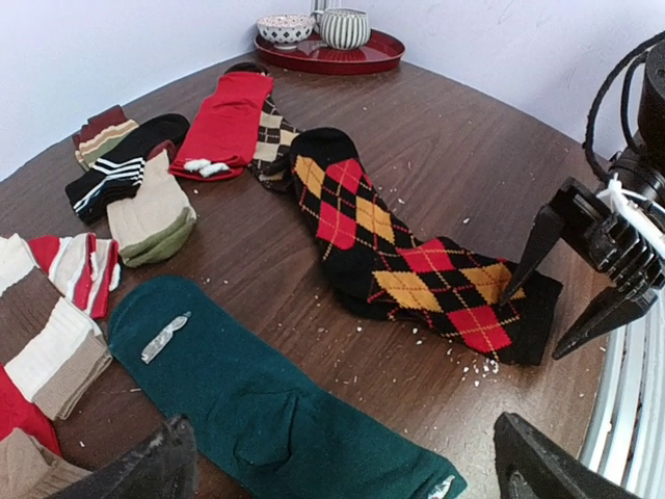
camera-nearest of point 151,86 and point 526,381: point 526,381
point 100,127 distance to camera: 371 mm
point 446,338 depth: 248 mm
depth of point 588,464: 188 mm
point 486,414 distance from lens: 214 mm
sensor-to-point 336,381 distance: 224 mm
